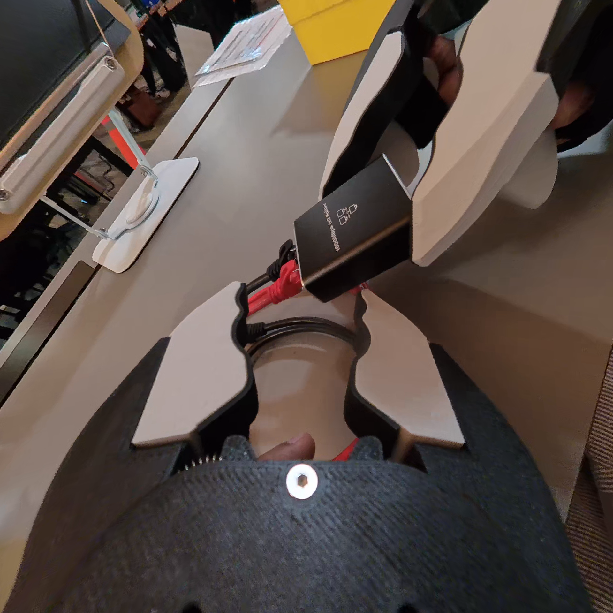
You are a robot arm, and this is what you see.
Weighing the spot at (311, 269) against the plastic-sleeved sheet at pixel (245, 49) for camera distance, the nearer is the spot at (311, 269).
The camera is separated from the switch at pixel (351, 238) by eleven centimetres.
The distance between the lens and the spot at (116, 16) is thirty-one centimetres.
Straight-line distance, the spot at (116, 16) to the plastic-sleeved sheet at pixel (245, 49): thirty-three centimetres.
